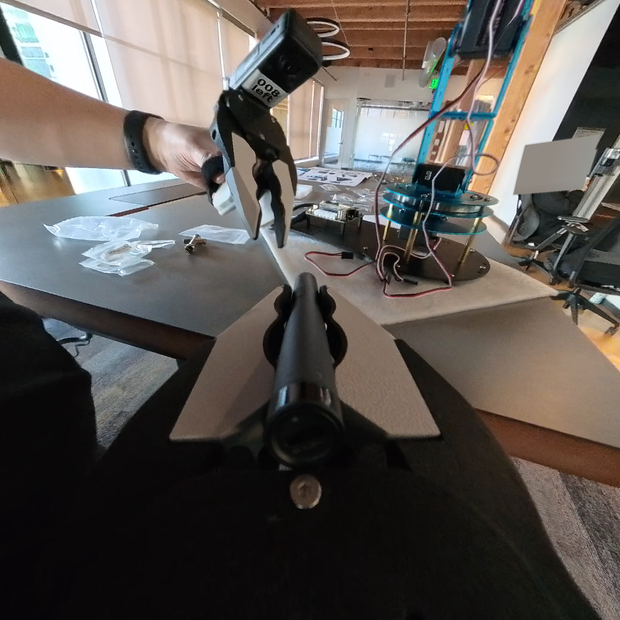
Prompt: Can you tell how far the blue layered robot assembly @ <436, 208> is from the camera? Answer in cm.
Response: 26.0 cm

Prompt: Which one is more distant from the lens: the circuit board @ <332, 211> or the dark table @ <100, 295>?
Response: the circuit board

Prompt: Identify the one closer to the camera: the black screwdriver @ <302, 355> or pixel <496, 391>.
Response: the black screwdriver @ <302, 355>

